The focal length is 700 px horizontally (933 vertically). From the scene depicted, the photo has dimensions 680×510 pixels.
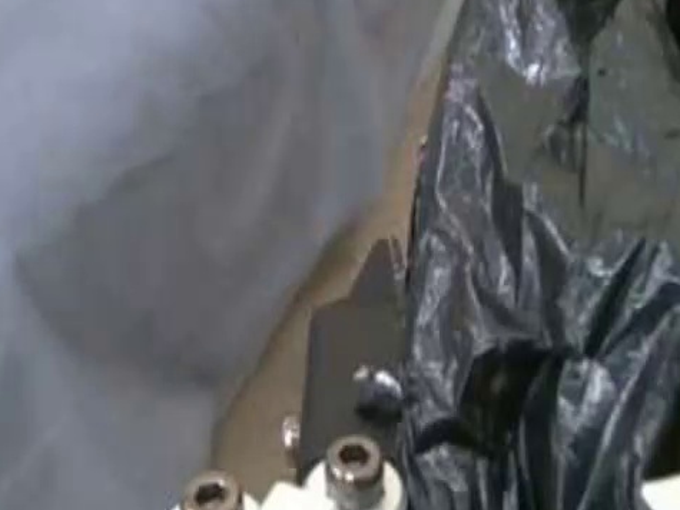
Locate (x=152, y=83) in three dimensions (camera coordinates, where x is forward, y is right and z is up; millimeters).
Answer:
(344, -90, 61)

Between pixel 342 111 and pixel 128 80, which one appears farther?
pixel 342 111

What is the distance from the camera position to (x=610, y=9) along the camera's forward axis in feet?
0.419

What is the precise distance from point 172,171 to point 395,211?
390mm

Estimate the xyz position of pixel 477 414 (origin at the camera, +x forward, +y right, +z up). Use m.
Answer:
(0.102, 0.020, -0.018)

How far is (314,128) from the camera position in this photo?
0.476m

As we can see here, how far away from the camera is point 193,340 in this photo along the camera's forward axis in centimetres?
38.4

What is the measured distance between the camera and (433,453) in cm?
10.2

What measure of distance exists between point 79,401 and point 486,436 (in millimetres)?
242

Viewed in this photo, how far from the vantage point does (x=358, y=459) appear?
0.103 meters

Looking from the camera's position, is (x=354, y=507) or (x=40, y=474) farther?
(x=40, y=474)

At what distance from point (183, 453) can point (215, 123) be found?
0.130 meters

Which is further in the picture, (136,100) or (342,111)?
(342,111)

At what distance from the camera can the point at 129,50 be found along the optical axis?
34.5 centimetres

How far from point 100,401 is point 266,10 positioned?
19.6 centimetres

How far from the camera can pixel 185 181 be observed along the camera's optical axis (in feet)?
1.185

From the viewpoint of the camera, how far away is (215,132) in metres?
0.377

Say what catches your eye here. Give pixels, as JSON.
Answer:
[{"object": "crumpled bag liner", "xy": [537, 384]}]
